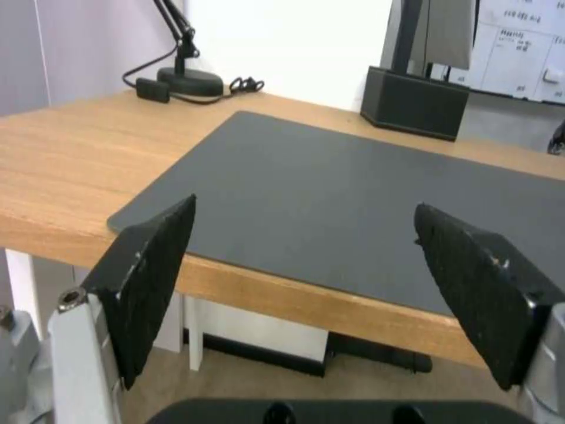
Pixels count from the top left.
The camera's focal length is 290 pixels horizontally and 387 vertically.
point column 226, row 94 distance to camera (centimeters): 70.5
nearest pick (point column 264, row 221, point column 462, row 170): point column 264, row 221
point column 178, row 83/point column 222, row 73 closer to camera: point column 178, row 83
point column 461, row 350 camera distance (centimeters): 19.4
d(point column 222, row 73, point column 461, row 350) (centimeters): 78.7
measured depth of point column 512, row 350 (centimeters): 7.8
Euclidean point column 178, row 83–point column 226, row 94 (centimeters): 12.5
dist point column 462, row 170 to point column 264, row 221 (centimeters): 39.1
